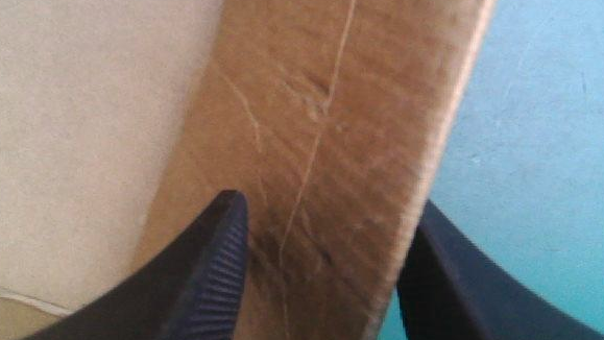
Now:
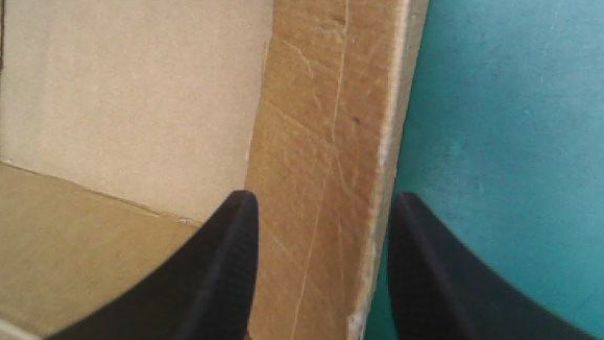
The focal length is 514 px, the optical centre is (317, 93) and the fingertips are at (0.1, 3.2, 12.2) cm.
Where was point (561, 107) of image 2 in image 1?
[513, 158]
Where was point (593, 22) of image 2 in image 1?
[565, 62]
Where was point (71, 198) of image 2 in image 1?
out of view
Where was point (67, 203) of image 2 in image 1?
out of view
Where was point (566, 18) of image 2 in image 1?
[538, 54]
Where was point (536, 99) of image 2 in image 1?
[488, 146]
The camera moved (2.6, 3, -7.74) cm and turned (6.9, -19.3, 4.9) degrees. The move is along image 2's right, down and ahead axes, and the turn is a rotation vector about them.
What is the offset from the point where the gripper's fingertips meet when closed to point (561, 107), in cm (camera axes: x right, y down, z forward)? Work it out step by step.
Same point in image 1: (513, 158)
Lens distortion: small
With the camera's turn undone = (513, 158) rotated by (-6.9, 19.3, -4.9) degrees = (769, 215)
Parallax in x = 769 − 561 = 208 px
Pixels from centre = 769 − 317 = 452 px
Depth = (focal length × move right − pixels from centre × move ahead) ÷ parallax = (514 × 2.6 − 452 × (-7.74)) ÷ 208 = (1336.4 − (-3498.48)) ÷ 208 = 4834.88 ÷ 208 = 23.2 cm
Right of the camera = (x − centre x) × depth ÷ focal length = (561 − 317) × 23.2 ÷ 514 = 11.0 cm
Down from the camera = (y − centre y) × depth ÷ focal length = (107 − 93) × 23.2 ÷ 514 = 0.6 cm
From the fingertips = (right, down, depth) − fingertips = (11.0, 0.6, 23.2) − (0.1, 3.2, 12.2) = (10.9, -2.6, 11.0) cm
Is that point where the fingertips would close? no
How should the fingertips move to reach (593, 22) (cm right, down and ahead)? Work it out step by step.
Same point in image 1: (565, 62)
Lens distortion: small
With the camera's turn undone = (565, 62) rotated by (-6.9, 19.3, -4.9) degrees = (828, 89)
Parallax in x = 828 − 593 = 235 px
Pixels from centre = 828 − 317 = 511 px
Depth = (focal length × move right − pixels from centre × move ahead) ÷ parallax = (514 × 2.6 − 511 × (-7.74)) ÷ 235 = (1336.4 − (-3955.14)) ÷ 235 = 5291.54 ÷ 235 = 22.5 cm
Right of the camera = (x − centre x) × depth ÷ focal length = (593 − 317) × 22.5 ÷ 514 = 12.1 cm
Down from the camera = (y − centre y) × depth ÷ focal length = (22 − 93) × 22.5 ÷ 514 = -3.1 cm
From the fingertips = (right, down, depth) − fingertips = (12.1, -3.1, 22.5) − (0.1, 3.2, 12.2) = (12.0, -6.3, 10.3) cm
Is that point where the fingertips would close? no
